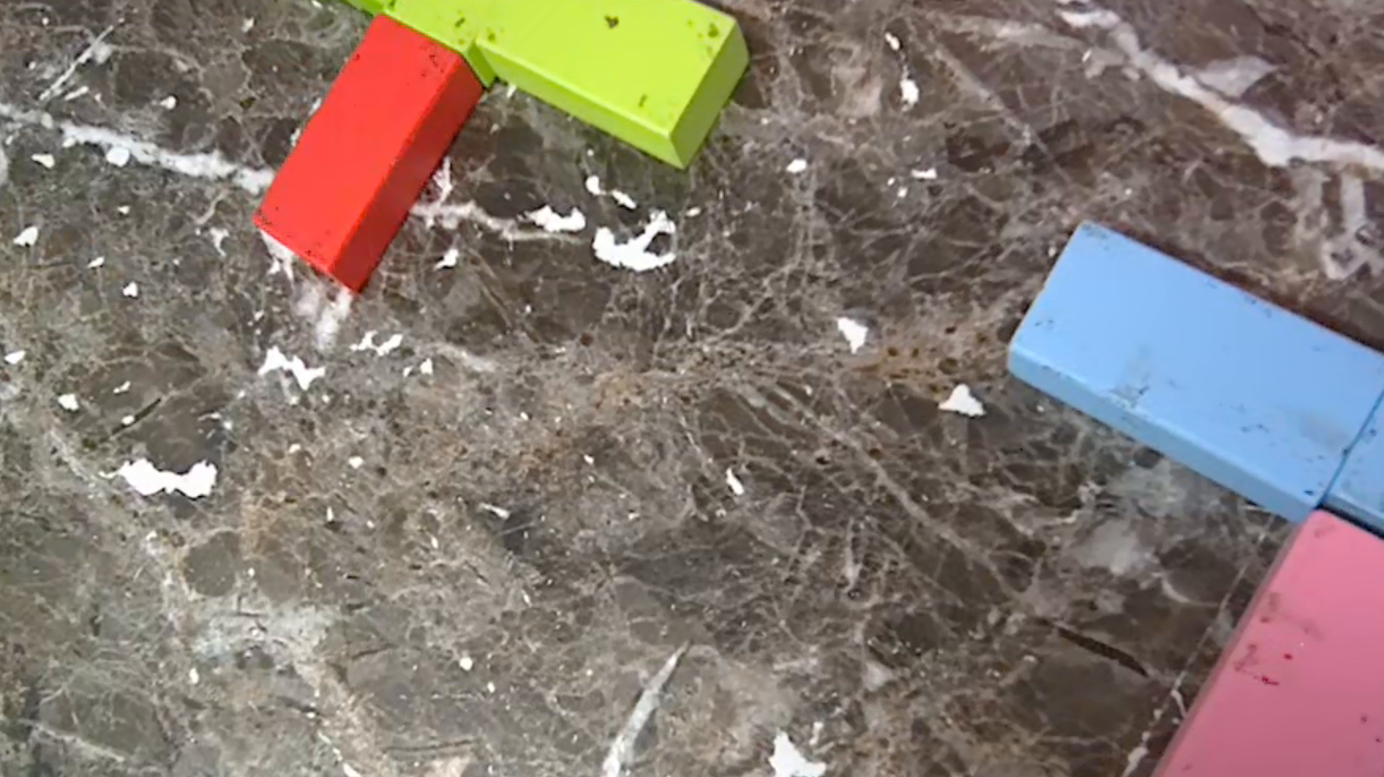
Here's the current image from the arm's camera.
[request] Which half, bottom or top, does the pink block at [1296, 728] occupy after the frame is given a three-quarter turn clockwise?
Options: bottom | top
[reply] top
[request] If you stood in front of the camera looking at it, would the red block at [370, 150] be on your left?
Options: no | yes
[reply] no
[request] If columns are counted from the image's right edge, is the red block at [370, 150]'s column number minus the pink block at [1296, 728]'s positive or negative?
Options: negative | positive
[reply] positive
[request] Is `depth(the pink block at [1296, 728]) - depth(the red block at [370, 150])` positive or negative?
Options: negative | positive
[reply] negative
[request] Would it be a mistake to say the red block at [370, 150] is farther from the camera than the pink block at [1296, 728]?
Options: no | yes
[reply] no
